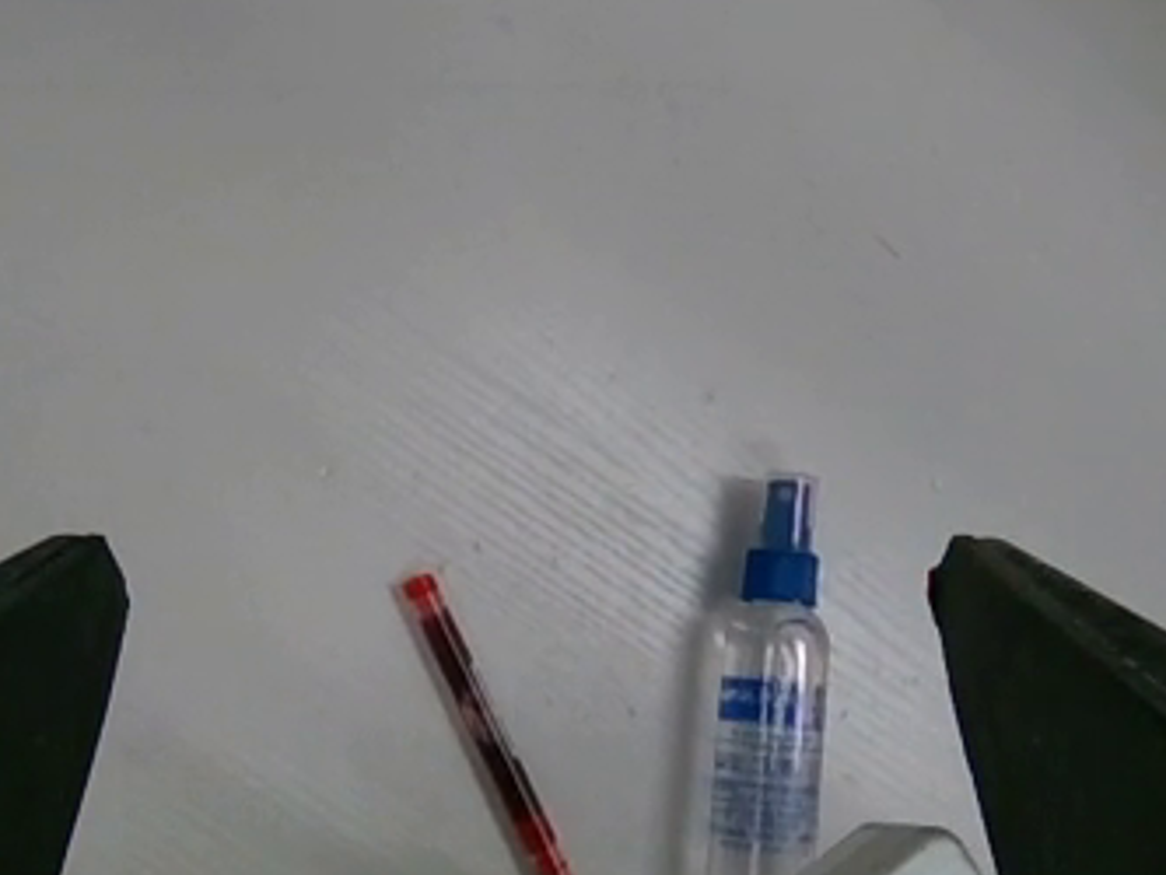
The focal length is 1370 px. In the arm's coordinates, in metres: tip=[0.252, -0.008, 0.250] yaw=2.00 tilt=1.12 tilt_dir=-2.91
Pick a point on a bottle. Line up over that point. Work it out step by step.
Bottle: pixel (761, 701)
Where the gripper would land: (232, 637)
Error right in the picture ≈ 0.150 m
Error up in the picture ≈ -0.019 m
Picture right, in the arm's axes = (cos(yaw), sin(yaw)) = (cos(2.00), sin(2.00)) = (-0.416, 0.909)
Picture up, in the arm's axes = (-sin(yaw), cos(yaw)) = (-0.909, -0.416)
Move = error right × picture right + error up × picture up = 0.150 × (-0.416, 0.909) + (-0.019) × (-0.909, -0.416) = (-0.045, 0.144) m
Target = tip + move = (0.252, -0.008) + (-0.045, 0.144) = (0.207, 0.136) m
Length of the move = √((-0.045)² + 0.144²) = 0.151 m
Lined up to begin with (within 0.02 m)? 0.151 ≥ 0.02, so no
